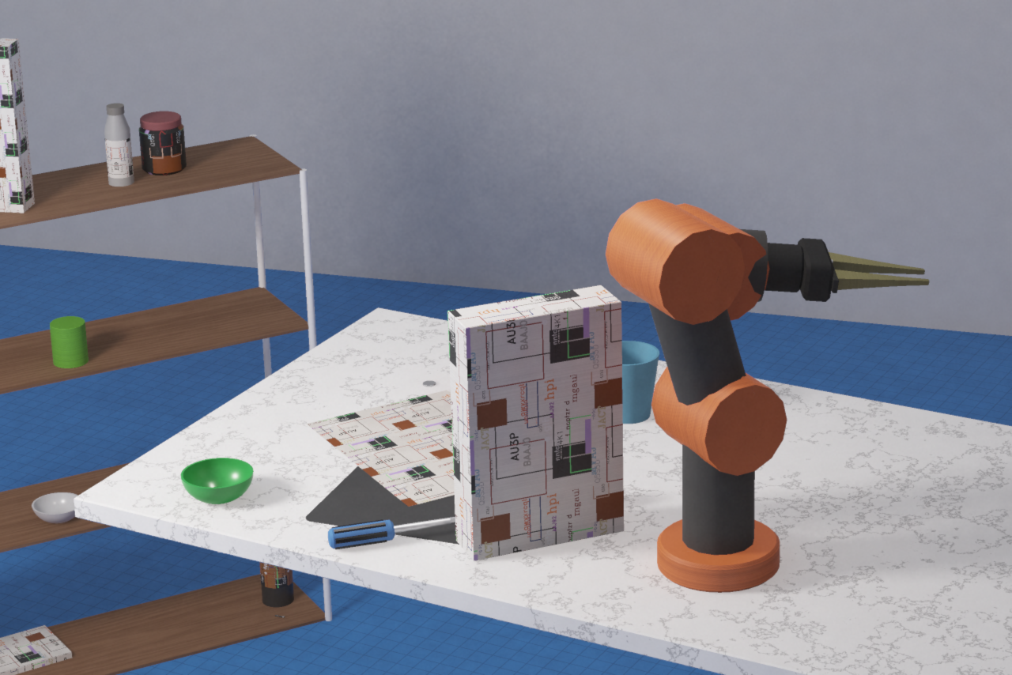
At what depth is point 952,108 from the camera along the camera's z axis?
6.154 meters

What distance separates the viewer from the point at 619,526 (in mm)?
3308

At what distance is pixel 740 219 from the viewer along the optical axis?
6.408 metres

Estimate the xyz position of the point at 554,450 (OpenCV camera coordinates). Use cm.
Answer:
(5.7, 13.3, 323.8)

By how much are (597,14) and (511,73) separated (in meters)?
0.260

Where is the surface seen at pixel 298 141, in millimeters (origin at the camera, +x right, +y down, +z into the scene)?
(-504, -475, 6687)

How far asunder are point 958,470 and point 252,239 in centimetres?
360.5

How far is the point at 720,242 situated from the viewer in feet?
9.845

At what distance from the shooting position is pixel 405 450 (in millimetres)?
3546

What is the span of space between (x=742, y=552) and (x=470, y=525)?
32.3 centimetres

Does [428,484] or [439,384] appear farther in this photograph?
[439,384]

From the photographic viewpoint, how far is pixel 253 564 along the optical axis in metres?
5.336

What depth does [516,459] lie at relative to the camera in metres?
3.223

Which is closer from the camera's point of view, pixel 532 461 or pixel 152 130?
pixel 532 461

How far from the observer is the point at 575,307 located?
3.189 meters

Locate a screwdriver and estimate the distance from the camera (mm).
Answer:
(375, 532), 3287 mm

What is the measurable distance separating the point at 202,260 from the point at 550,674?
2301 millimetres

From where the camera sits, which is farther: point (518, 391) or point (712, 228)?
point (518, 391)
